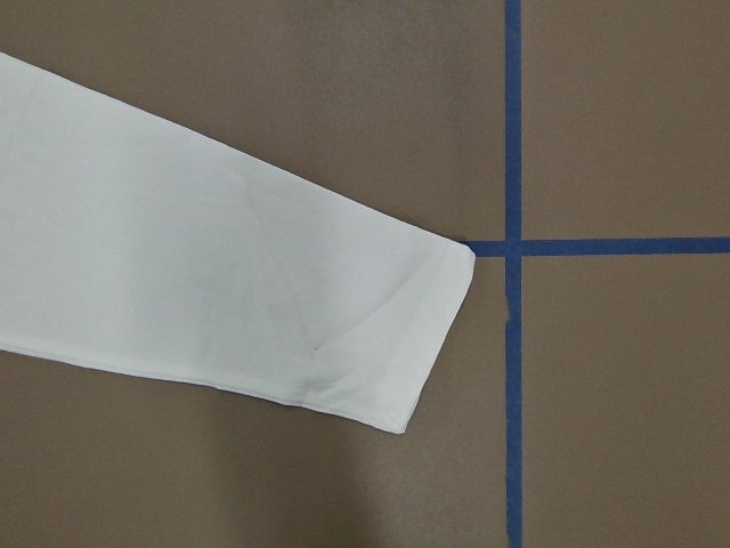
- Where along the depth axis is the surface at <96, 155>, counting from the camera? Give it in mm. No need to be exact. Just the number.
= 332
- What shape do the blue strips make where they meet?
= The blue strips form a cross.
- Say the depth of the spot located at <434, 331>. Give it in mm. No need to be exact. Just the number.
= 328
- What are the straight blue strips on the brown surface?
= Blue tape
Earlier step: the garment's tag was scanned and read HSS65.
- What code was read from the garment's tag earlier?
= HSS65
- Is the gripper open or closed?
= The gripper can't be seen in this photo, so there's no way to tell.
